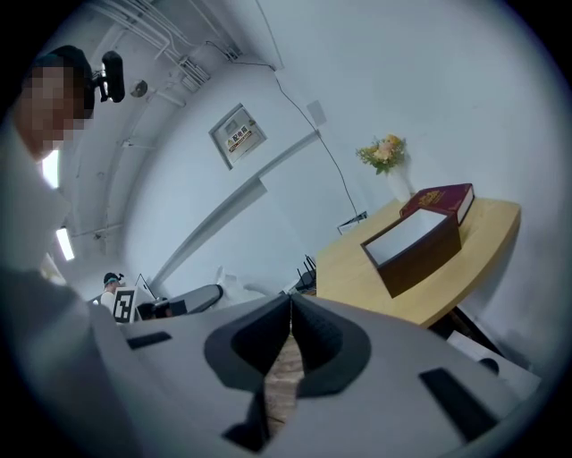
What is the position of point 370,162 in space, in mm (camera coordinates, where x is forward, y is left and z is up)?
(521, -368, 290)

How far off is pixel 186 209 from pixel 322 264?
161.8 cm

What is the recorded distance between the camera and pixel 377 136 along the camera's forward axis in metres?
0.53

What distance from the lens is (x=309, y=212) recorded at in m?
1.17

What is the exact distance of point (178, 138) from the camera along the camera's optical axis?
4.116ft

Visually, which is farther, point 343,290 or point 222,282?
point 343,290

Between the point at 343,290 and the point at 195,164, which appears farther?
the point at 195,164

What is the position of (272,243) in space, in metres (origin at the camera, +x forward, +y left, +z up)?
(1.355, 0.166, -0.171)

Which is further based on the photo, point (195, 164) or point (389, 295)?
point (195, 164)

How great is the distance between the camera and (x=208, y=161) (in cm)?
122.1

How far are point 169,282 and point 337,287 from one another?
9.539 ft

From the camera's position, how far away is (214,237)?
4.855 ft

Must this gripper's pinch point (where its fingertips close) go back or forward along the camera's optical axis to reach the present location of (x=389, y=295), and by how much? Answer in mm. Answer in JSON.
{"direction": "forward", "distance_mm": 131}

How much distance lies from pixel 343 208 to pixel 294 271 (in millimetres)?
789

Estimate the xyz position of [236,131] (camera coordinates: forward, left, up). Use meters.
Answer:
(1.143, 0.523, 0.961)

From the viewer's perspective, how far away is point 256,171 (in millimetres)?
1131

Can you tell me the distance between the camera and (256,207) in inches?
51.41

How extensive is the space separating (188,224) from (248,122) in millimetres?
1322

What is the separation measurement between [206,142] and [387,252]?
1.75m

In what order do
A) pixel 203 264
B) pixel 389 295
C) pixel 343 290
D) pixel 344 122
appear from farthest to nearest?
pixel 203 264 > pixel 344 122 > pixel 343 290 > pixel 389 295

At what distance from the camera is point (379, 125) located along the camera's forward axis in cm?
46.4

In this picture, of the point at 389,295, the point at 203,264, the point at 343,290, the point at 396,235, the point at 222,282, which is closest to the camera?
the point at 222,282

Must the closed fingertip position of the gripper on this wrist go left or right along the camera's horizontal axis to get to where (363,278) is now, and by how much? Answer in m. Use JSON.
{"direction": "right", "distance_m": 0.220}

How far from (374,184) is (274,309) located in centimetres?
109.7

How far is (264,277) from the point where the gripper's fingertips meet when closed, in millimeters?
1466

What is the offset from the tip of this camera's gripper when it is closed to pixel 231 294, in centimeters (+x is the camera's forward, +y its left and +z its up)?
(7.6, 7.9, -4.9)

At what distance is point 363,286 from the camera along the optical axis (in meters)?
0.32
